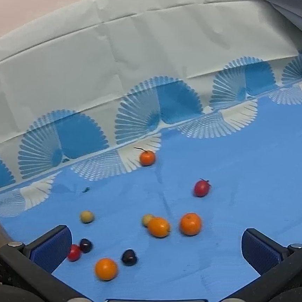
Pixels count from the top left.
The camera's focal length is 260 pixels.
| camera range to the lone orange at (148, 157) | 62.0 centimetres. |
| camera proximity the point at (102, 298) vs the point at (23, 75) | The point at (102, 298). |
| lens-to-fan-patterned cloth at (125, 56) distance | 68.4 centimetres. |
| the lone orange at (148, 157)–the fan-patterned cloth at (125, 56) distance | 28.7 centimetres. |
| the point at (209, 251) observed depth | 38.5 centimetres. |
